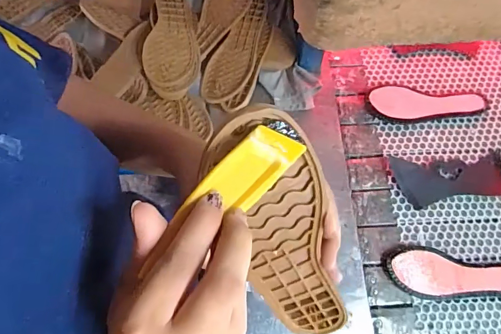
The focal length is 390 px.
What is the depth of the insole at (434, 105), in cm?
75.1
